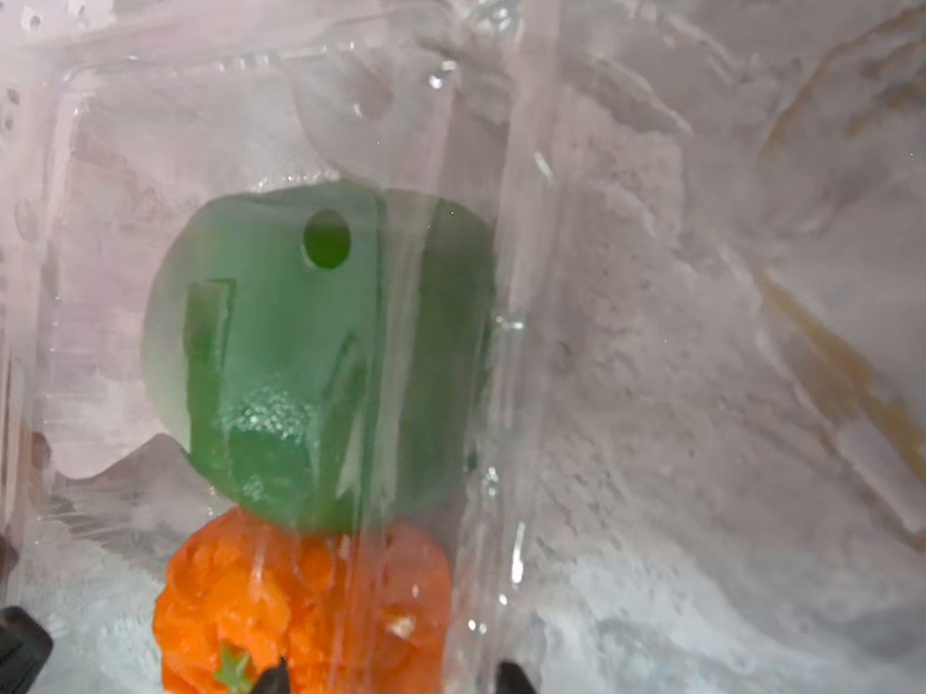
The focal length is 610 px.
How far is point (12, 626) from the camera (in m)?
0.13
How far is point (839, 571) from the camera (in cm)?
11.1
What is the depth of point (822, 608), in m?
0.11
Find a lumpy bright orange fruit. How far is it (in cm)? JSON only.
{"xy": [270, 593], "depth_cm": 11.3}
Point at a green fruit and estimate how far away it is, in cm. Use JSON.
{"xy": [313, 403], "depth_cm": 11.1}
